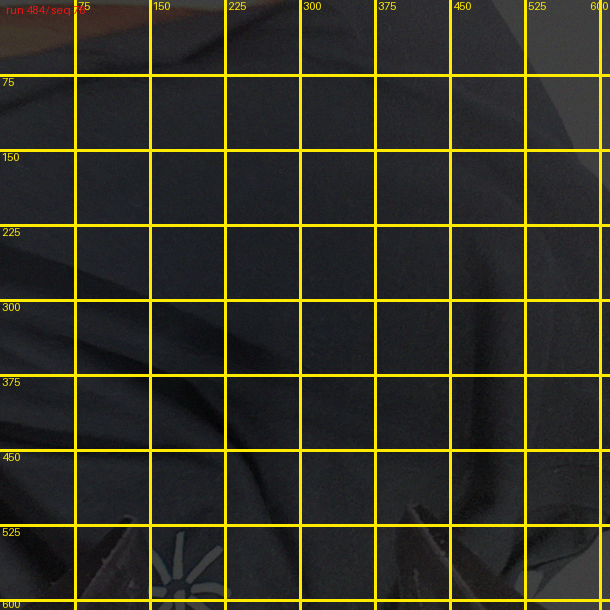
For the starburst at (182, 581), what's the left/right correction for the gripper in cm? Left 3.8 cm
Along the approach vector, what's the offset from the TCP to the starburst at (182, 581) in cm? About 3.4 cm
